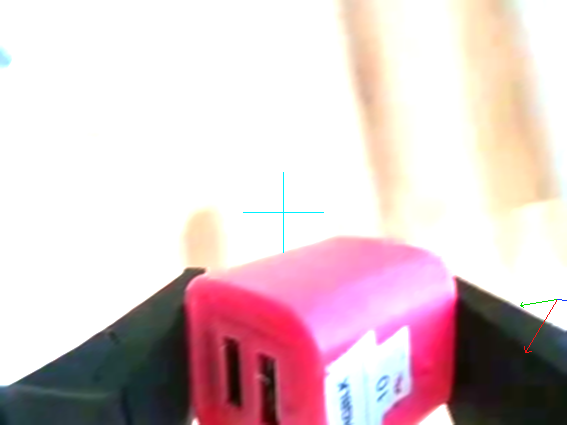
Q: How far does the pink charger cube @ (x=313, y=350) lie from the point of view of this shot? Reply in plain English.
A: Maybe 2.6 inches.
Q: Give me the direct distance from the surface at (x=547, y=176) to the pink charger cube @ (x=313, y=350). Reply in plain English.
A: About 6.6 inches, straight-line.
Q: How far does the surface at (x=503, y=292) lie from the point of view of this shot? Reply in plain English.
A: It's 7.5 inches away.
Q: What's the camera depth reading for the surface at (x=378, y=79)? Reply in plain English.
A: Its depth is about 7.1 inches.
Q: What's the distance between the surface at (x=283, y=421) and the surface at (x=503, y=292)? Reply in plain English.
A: 5.8 inches
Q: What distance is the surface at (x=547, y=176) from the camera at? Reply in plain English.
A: About 7.6 inches from the camera.
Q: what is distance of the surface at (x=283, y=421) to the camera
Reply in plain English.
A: The surface at (x=283, y=421) sits about 2.8 inches away.
